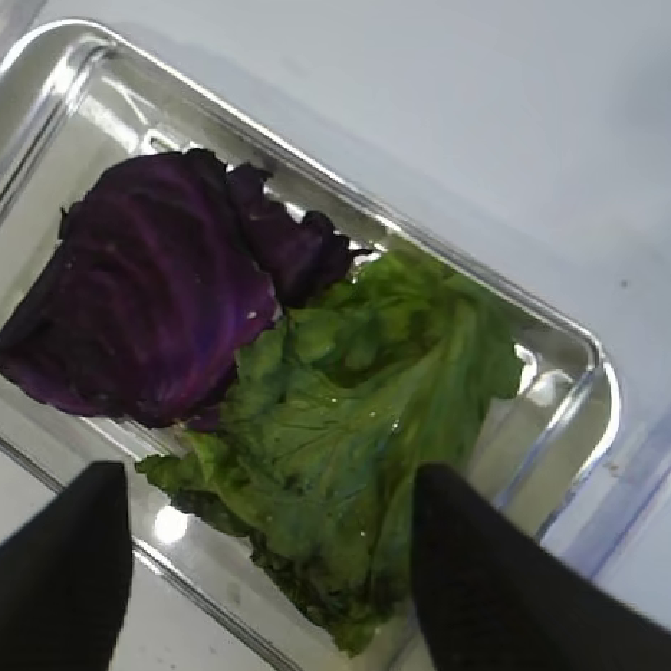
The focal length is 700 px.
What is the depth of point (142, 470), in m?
0.260
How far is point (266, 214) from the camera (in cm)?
24.6
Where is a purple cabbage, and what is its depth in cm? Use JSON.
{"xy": [174, 265], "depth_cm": 23.6}
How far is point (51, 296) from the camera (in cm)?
26.4
